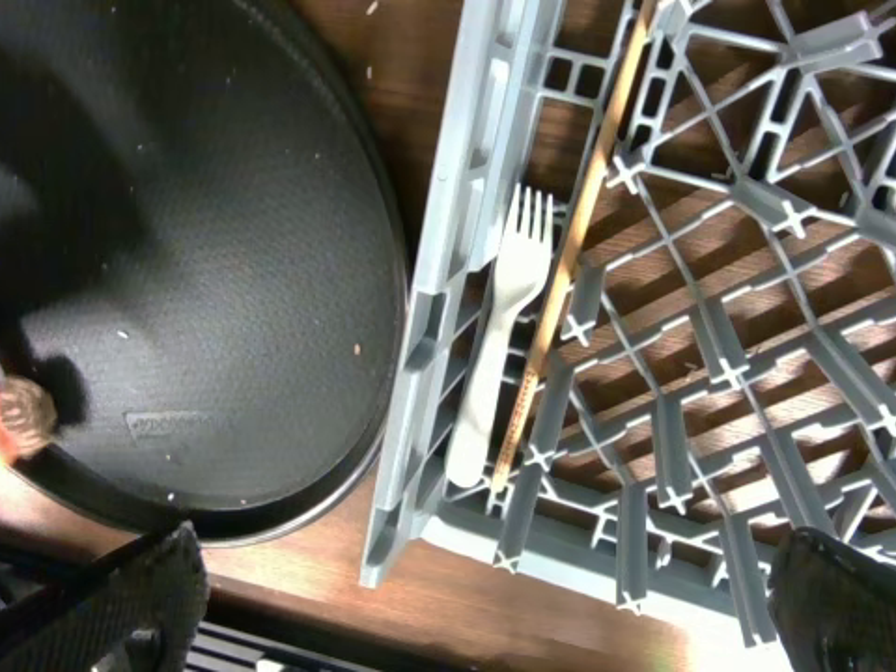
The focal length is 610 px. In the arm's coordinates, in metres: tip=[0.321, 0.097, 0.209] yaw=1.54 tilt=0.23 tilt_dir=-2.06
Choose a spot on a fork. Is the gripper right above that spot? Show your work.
Fork: pixel (525, 249)
Where the gripper would land: (576, 284)
Gap right in the picture ~ -0.024 m
Gap up in the picture ~ 0.012 m
Picture right, in the arm's axes = (cos(yaw), sin(yaw)) = (cos(1.54), sin(1.54)) = (0.031, 1.000)
Picture up, in the arm's axes = (-sin(yaw), cos(yaw)) = (-1.000, 0.031)
Move = gap right * picture right + gap up * picture up = -0.024 * (0.031, 1.000) + 0.012 * (-1.000, 0.031) = (-0.013, -0.024) m
New position = tip + move = (0.321, 0.097) + (-0.013, -0.024) = (0.308, 0.073) m
Distance to move = sqrt((-0.013)**2 + (-0.024)**2) = 0.027 m
Lined up (within 0.02 m)? 0.027 >= 0.02, so no
